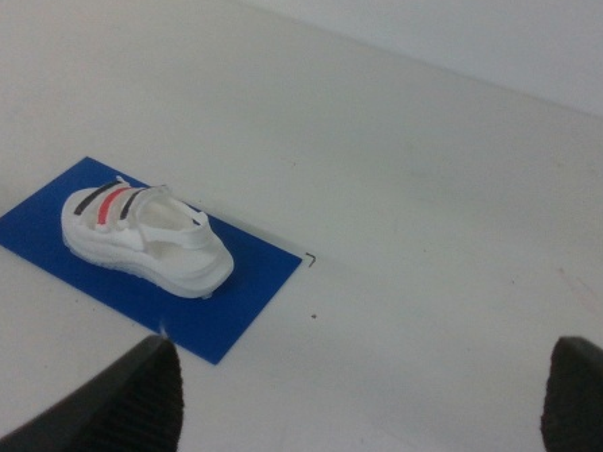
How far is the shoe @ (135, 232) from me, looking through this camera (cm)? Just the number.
36.8
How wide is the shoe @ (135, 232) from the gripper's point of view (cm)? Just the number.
6.2
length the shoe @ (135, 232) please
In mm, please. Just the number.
118
